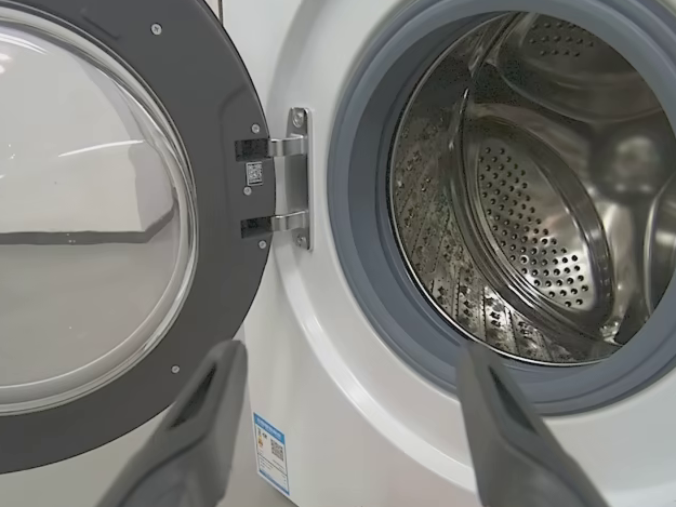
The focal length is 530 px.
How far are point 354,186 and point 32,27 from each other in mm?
280

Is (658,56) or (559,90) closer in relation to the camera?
(658,56)

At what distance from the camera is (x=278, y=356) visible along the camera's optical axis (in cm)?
61.3

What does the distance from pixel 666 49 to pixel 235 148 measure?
0.33 metres

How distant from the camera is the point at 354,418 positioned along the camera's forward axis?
1.776ft

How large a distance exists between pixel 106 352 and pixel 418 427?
295 millimetres

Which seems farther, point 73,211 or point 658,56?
point 73,211

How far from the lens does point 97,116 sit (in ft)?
1.29

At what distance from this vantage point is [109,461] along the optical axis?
758 mm

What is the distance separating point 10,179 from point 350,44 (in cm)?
28.2

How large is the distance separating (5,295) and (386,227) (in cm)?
34.4

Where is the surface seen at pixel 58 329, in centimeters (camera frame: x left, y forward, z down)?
(22.9, 42.8, 6.2)

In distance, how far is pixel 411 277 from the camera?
560 millimetres

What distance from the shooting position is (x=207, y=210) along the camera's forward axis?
1.532ft

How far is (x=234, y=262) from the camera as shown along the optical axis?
50.3cm

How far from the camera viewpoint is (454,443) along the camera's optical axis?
479 millimetres

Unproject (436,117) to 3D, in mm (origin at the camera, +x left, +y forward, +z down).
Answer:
(-123, 677, -172)

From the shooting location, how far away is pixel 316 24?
463 millimetres

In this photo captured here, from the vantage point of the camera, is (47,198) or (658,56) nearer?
(658,56)

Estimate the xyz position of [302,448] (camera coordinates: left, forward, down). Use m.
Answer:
(0.043, 0.627, 0.233)

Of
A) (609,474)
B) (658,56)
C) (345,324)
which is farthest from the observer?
(345,324)

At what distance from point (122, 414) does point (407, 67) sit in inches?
15.85

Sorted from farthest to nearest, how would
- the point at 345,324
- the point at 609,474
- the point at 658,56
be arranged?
the point at 345,324
the point at 609,474
the point at 658,56
